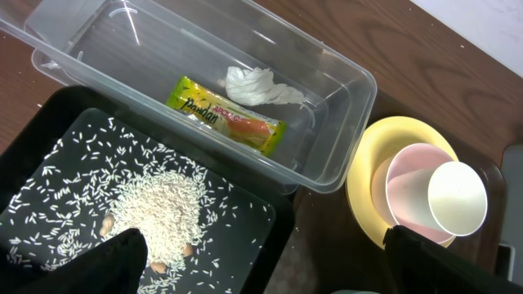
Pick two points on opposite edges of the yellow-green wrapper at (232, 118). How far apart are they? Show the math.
Actual span ≈ 13.3 cm
Edge pixels: (173, 89), (278, 141)
Apparent span = √((278 − 173)² + (141 − 89)²) = 117 px
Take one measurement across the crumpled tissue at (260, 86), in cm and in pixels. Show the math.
Actual span ≈ 8.6 cm
Edge pixels: (224, 85), (295, 88)
Apparent span = √((295 − 224)² + (88 − 85)²) = 71 px
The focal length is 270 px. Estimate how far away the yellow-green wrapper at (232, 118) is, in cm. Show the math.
Depth = focal length × actual span / apparent span = 270 × 13.3 / 117 = 30.7 cm
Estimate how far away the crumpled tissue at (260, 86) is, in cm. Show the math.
Depth = focal length × actual span / apparent span = 270 × 8.6 / 71 = 32.7 cm
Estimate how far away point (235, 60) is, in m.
0.34
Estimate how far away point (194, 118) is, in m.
0.30
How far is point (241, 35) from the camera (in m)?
0.30
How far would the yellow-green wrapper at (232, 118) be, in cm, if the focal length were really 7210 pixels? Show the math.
Depth = focal length × actual span / apparent span = 7210 × 13.3 / 117 = 819.6 cm
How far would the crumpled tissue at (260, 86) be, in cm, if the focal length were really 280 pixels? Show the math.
Depth = focal length × actual span / apparent span = 280 × 8.6 / 71 = 33.9 cm
